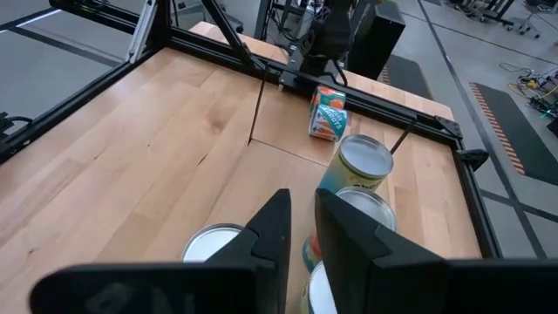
(1) standing cans visible?
Solution: Yep
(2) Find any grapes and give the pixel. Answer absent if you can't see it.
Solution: absent
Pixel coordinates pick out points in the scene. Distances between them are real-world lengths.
(3) How much is the distance from the point at [438, 63] to the point at [187, 180]?
Solution: 151.2 inches
